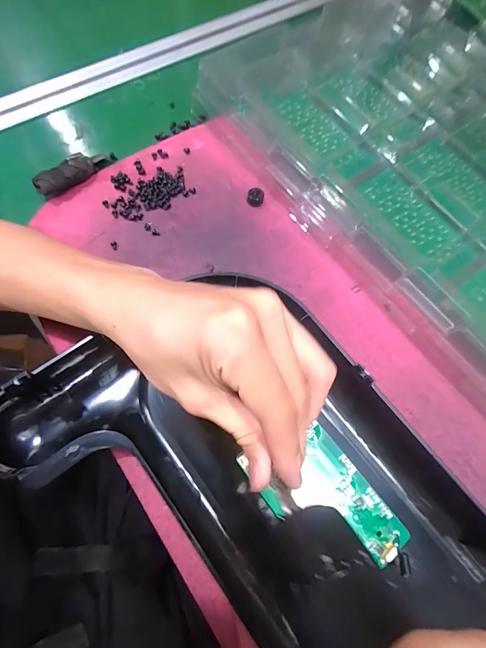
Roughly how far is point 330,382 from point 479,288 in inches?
6.78

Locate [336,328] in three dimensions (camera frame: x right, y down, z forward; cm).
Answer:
(7.5, 0.4, 27.6)

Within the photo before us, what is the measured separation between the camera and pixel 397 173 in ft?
0.98

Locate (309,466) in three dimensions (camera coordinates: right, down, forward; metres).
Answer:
(0.045, 0.095, 0.230)

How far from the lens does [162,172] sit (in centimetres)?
30.9

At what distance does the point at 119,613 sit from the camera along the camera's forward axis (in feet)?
1.13

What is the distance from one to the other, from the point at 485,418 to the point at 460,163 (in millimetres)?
223

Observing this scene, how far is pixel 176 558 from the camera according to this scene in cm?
21.6

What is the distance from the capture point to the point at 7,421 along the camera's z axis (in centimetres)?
21.9

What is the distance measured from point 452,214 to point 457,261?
45mm

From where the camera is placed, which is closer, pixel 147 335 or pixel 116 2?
pixel 147 335

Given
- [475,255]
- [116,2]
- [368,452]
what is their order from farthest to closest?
1. [116,2]
2. [475,255]
3. [368,452]

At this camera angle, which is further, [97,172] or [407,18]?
[407,18]

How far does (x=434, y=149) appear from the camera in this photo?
0.31m

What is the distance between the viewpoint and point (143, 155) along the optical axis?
316 mm

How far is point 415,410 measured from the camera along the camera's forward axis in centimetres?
25.6

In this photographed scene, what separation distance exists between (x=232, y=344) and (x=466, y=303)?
21.4 centimetres

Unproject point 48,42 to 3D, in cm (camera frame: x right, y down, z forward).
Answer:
(-37.9, -55.0, 67.3)

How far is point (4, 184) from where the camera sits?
35.8cm

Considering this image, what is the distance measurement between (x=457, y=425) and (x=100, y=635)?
0.38 m

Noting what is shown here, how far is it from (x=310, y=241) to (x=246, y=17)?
30.7cm

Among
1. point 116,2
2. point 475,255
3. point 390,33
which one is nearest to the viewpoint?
point 475,255
